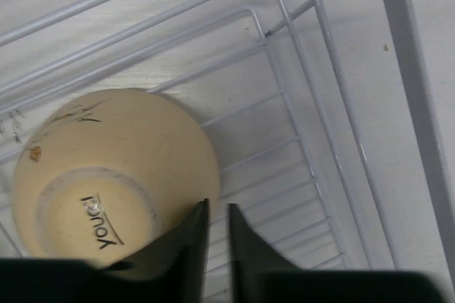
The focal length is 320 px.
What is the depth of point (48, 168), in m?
0.118
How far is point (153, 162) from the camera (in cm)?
12.7
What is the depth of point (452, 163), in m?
0.228
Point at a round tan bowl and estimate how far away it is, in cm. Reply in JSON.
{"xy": [113, 170], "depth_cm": 11.7}
